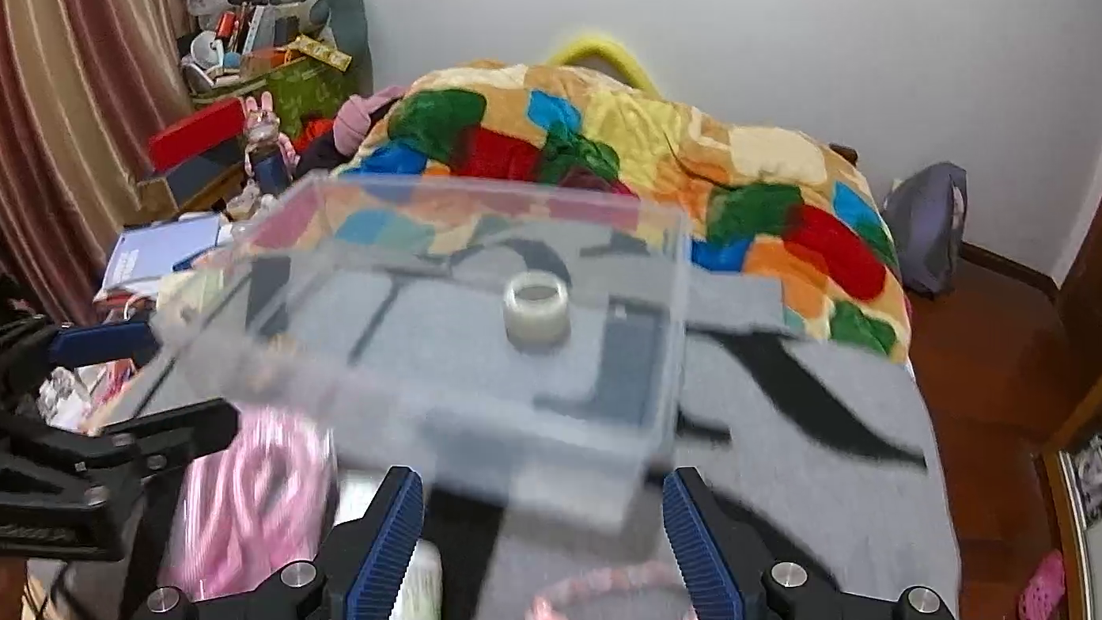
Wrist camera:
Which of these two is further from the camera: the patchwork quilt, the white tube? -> patchwork quilt
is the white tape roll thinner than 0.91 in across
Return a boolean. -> False
